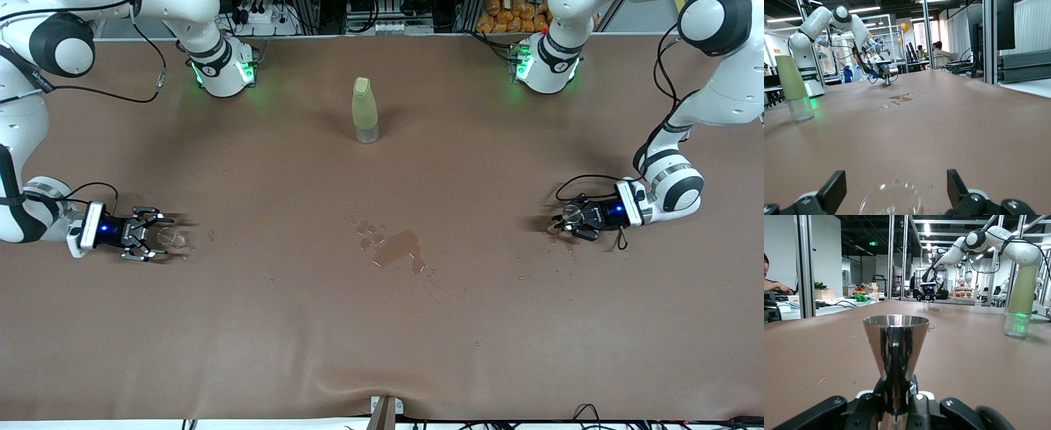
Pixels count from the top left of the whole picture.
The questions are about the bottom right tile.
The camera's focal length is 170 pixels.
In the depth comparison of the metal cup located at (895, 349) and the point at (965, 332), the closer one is the metal cup located at (895, 349).
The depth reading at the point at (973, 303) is two hundred twenty-eight centimetres.
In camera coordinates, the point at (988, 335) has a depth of sixty centimetres.
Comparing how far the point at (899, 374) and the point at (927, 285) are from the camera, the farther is the point at (927, 285).
